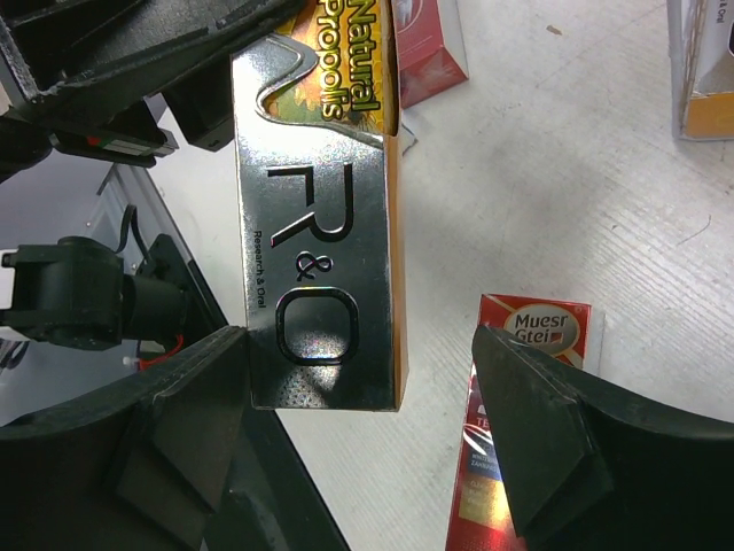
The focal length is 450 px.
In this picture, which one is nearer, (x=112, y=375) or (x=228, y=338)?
(x=228, y=338)

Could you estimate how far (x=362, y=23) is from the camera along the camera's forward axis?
125 mm

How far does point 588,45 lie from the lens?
274 mm

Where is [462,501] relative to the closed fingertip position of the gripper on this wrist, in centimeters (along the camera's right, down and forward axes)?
(5.3, 9.7, 8.0)

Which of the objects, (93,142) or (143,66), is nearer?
(143,66)

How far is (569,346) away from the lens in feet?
0.706

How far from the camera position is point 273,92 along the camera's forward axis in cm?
13.1

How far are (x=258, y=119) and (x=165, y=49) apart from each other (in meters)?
0.030

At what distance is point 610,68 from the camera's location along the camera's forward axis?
26.4 centimetres

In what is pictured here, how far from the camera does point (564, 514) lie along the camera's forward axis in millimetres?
84

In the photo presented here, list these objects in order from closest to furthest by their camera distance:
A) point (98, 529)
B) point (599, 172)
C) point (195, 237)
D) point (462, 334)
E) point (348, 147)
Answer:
point (98, 529) → point (348, 147) → point (599, 172) → point (462, 334) → point (195, 237)

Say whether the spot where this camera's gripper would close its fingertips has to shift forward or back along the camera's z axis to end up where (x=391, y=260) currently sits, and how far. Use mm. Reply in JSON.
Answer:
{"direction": "back", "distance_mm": 21}

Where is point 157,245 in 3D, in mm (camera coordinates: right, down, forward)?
(-237, -33, 515)

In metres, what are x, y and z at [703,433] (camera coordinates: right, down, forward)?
(0.044, 0.021, 0.058)

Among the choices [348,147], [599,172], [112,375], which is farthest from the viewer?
[112,375]

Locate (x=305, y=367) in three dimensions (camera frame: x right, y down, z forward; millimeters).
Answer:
(-17, 28, 133)

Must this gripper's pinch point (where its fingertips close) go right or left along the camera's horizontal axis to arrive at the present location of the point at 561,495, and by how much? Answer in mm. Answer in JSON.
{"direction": "right", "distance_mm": 40}

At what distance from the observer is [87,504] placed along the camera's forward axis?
0.210ft

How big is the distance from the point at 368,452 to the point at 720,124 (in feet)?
0.894

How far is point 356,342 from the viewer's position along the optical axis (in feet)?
0.427

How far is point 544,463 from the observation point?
0.093m

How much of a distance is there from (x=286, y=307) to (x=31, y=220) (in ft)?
2.169

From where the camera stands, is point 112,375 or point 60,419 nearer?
point 60,419

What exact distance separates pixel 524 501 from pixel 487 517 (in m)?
0.137

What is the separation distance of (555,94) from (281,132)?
0.220 meters

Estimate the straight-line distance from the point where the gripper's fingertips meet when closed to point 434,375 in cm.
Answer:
16.1

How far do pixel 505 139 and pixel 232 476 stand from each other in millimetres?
345
